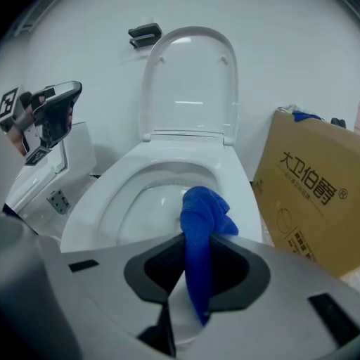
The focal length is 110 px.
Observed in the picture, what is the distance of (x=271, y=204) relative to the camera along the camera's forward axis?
488 mm

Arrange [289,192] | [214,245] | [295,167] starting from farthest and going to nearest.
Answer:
1. [289,192]
2. [295,167]
3. [214,245]

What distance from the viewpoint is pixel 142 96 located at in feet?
1.198

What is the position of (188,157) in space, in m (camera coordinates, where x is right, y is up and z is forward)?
(0.027, 0.072, 0.329)

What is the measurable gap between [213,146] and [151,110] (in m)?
0.309

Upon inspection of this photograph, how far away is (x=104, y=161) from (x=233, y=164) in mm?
1058

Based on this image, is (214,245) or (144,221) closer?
(214,245)

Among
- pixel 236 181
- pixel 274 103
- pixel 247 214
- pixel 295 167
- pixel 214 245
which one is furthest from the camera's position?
pixel 274 103

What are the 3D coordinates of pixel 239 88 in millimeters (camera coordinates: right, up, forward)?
(196, 328, 269)

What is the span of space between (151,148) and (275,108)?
0.764m

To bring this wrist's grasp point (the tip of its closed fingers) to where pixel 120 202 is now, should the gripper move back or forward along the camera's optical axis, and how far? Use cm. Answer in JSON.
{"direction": "forward", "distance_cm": 14.8}

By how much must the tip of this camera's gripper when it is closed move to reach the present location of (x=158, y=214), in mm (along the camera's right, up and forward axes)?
(-99, -78, 299)

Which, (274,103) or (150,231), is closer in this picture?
(150,231)

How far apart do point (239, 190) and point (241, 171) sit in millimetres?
70

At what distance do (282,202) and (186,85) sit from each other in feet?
2.342

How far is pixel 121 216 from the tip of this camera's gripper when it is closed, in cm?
22.3

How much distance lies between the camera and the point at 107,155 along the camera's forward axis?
33.36 inches

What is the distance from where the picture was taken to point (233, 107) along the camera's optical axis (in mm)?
331

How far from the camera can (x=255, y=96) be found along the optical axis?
42.8 cm

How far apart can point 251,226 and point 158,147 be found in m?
0.370

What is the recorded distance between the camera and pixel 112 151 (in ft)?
2.687

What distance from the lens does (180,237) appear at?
0.293 ft

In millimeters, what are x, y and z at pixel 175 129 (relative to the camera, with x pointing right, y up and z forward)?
(-24, 214, 432)

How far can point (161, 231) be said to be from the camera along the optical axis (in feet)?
1.281

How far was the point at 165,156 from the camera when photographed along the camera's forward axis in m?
0.340

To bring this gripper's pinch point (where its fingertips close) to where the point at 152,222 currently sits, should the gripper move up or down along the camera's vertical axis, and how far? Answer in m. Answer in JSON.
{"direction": "down", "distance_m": 0.103}
